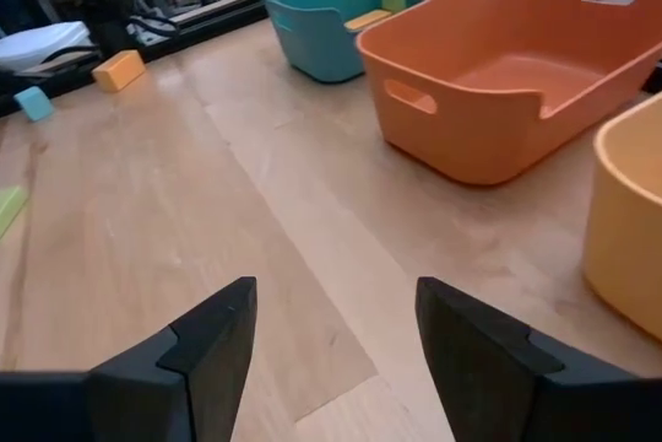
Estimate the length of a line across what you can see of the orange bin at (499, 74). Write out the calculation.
Physical size ≈ 19.2 cm
Edges: (372, 92), (638, 92)
Apparent size = 638 − 372 = 266 px
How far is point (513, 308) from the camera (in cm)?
20.4
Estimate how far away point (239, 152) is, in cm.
35.9
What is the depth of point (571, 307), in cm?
19.8
